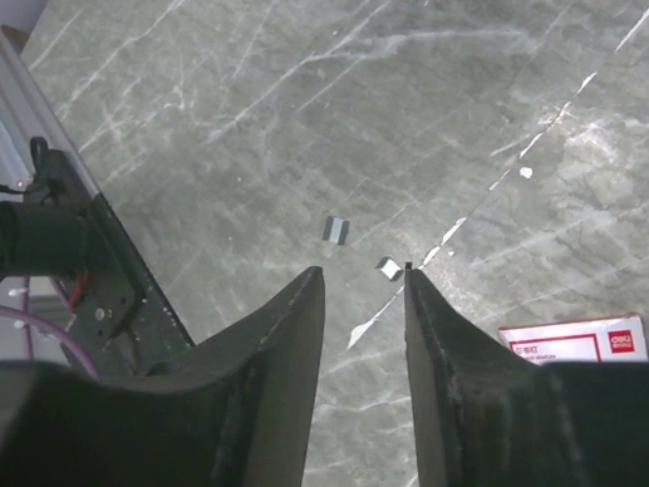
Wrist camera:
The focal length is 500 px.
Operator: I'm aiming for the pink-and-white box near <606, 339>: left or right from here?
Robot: Right
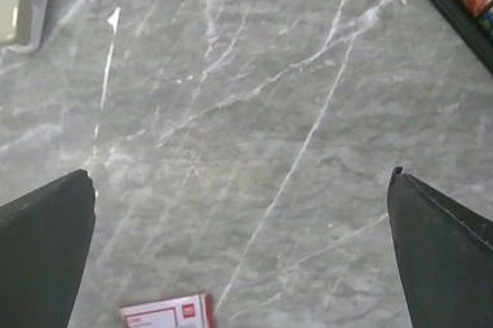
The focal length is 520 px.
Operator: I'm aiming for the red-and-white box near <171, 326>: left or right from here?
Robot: Left
